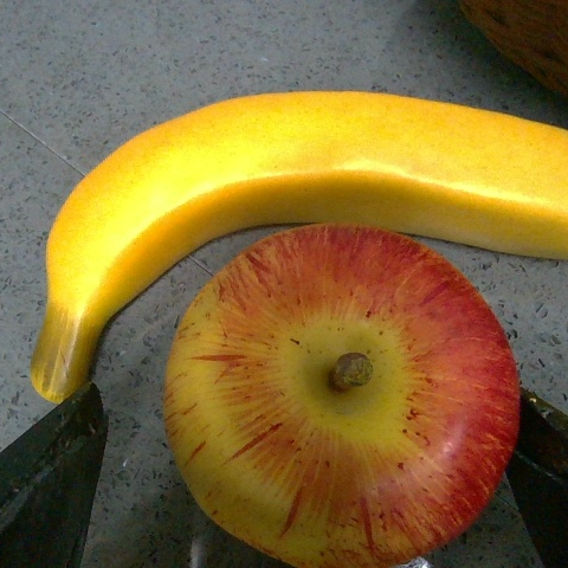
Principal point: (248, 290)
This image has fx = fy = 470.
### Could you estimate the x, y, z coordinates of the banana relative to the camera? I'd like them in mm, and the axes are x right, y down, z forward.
54, -33, 130

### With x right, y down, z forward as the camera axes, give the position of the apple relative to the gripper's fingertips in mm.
7, -5, -21

